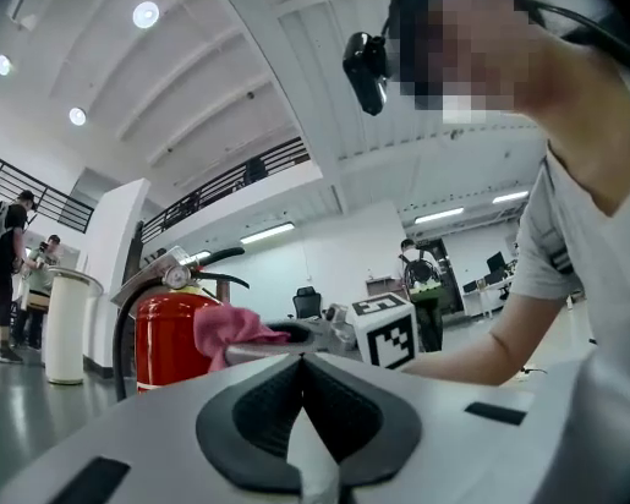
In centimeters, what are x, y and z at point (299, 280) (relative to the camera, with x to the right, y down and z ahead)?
(-31.7, 57.6, 364.7)

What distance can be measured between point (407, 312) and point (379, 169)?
3333 millimetres

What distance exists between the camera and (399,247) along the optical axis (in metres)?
3.317

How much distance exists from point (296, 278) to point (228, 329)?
139.83 inches

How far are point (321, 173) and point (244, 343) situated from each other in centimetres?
285.1

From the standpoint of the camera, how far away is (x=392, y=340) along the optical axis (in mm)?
162

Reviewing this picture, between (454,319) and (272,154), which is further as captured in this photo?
(454,319)

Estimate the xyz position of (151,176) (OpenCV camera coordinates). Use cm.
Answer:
(-536.0, -265.6, 467.9)

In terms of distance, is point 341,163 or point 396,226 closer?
point 341,163

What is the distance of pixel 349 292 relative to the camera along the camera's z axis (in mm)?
3277

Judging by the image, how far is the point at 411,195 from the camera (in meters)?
3.751

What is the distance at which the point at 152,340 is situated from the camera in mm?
152

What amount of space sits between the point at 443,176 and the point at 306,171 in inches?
109.35

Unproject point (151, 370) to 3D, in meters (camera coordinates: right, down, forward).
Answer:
(-0.185, 0.130, 0.138)

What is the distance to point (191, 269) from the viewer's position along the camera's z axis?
22.8 cm

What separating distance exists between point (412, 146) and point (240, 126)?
4314 millimetres

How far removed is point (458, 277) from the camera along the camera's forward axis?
488.4cm

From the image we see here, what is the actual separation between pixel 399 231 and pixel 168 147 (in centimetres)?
669.8

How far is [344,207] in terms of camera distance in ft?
11.614

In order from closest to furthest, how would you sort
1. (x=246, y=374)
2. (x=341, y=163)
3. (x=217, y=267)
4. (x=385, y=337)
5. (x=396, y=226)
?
1. (x=246, y=374)
2. (x=385, y=337)
3. (x=341, y=163)
4. (x=396, y=226)
5. (x=217, y=267)

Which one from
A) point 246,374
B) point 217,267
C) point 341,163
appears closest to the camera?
point 246,374

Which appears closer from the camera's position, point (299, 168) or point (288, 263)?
point (299, 168)

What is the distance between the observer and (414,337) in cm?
17.0
